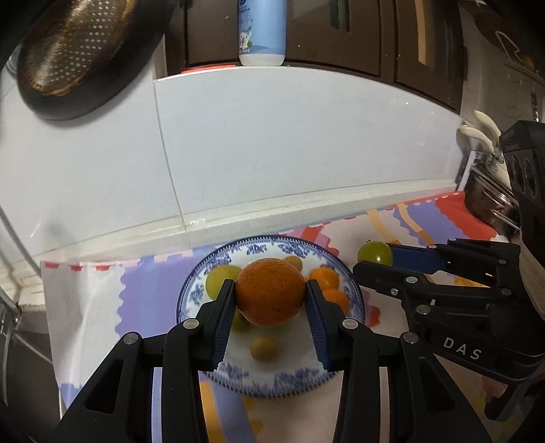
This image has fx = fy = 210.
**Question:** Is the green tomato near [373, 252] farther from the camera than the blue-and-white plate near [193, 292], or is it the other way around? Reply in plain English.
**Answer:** The blue-and-white plate is the more distant one.

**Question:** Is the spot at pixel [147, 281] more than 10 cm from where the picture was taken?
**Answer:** Yes.

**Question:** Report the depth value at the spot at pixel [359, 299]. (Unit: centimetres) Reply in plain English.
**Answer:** I'd say 22.2 cm.

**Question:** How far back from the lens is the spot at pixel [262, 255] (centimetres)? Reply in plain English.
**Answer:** Depth: 29.0 cm.

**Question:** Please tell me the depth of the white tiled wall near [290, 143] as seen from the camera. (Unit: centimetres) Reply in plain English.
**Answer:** Roughly 25.8 cm from the viewpoint.

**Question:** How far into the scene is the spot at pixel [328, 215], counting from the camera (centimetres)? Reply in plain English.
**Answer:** I'd estimate 33.8 cm.

